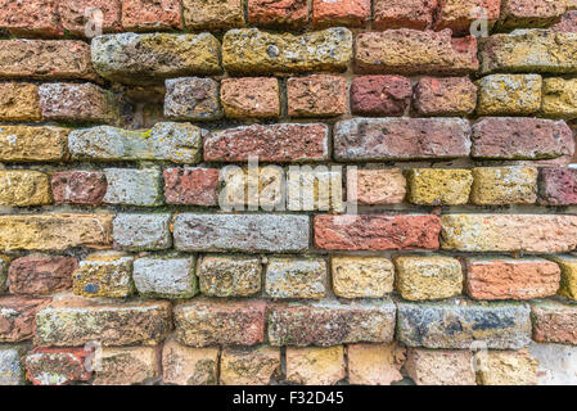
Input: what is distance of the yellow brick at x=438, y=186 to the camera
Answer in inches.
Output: 21.5 inches from the camera.
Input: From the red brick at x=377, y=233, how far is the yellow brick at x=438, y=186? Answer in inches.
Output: I get 5.3 inches.
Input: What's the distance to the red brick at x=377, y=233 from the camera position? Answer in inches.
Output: The depth is 21.5 inches.
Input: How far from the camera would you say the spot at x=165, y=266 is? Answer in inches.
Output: It's roughly 21.9 inches from the lens.
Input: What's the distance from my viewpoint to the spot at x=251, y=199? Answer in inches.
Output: Depth: 21.7 inches.
